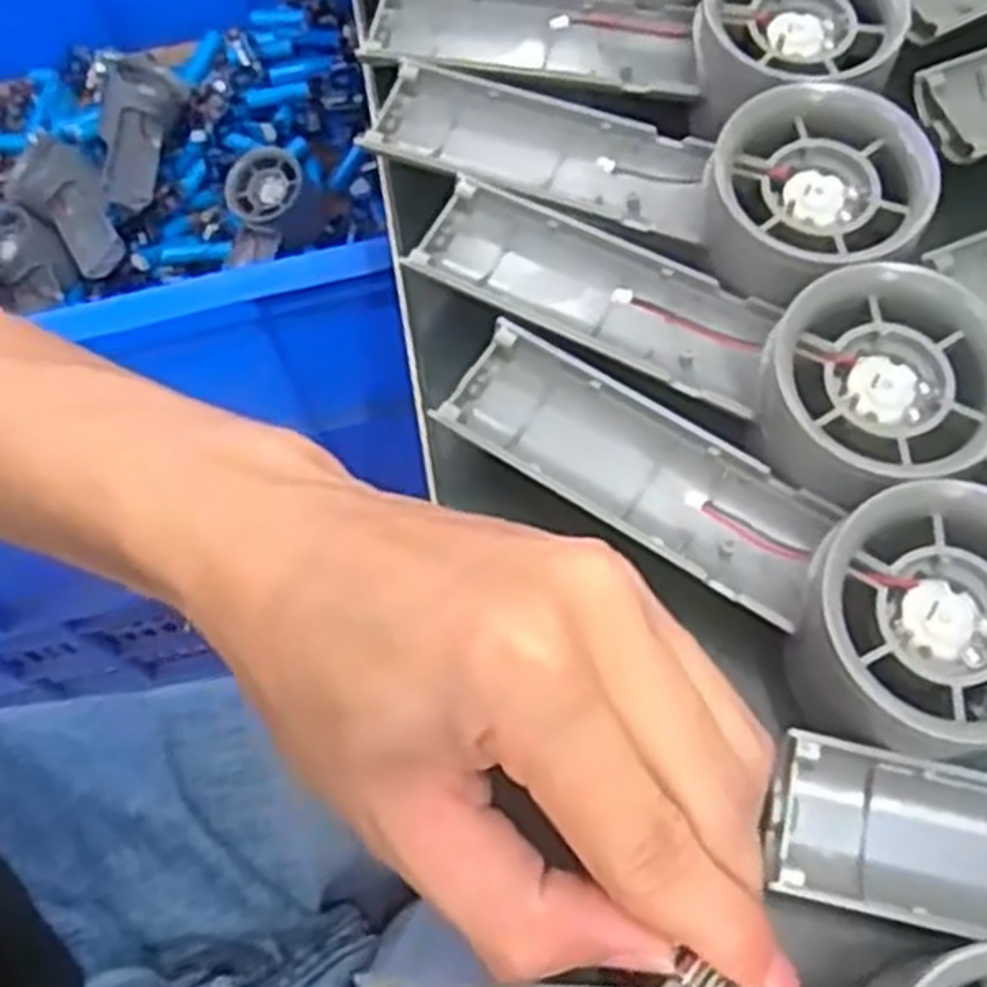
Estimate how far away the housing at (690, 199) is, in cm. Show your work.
Edge pixels: (367, 144), (939, 170)
Actual size ≈ 16.2 cm
Size in pixels = √((939 − 367)² + (170 − 144)²) = 573 px
Focal length ≈ 1110 px
Distance = focal length × actual size ÷ size in pixels = 1110 × 16.2 ÷ 573 = 31.4 cm
